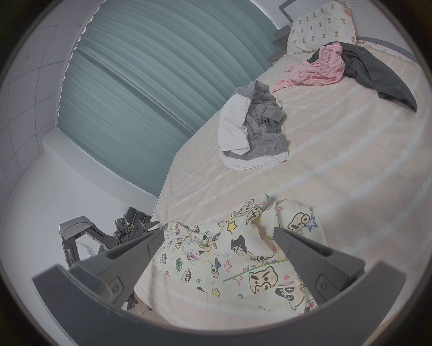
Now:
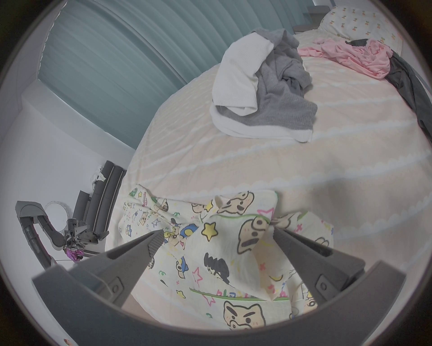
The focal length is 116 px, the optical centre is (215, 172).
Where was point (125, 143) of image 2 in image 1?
[146, 190]
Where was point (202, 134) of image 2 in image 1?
[216, 173]
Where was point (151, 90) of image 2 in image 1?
[165, 142]
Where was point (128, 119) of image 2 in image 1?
[148, 168]
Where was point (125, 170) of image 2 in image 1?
[148, 215]
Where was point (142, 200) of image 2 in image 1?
[175, 231]
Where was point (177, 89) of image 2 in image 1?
[187, 138]
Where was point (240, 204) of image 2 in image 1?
[247, 207]
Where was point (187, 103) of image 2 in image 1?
[199, 151]
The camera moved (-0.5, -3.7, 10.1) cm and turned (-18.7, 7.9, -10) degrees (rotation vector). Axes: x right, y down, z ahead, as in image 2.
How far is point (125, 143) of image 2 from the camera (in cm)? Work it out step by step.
In image 1: (146, 190)
Lens distortion: too large to triangulate
Depth ≈ 179.6 cm
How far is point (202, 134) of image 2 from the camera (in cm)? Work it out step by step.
In image 1: (216, 173)
Lens distortion: small
Corrected for the turn = (216, 173) rotated by (18.7, -7.9, 10) degrees = (203, 133)
Disparity in x = 203 - 202 = 1 px, too small to triangulate
Depth ≈ 33.6 cm
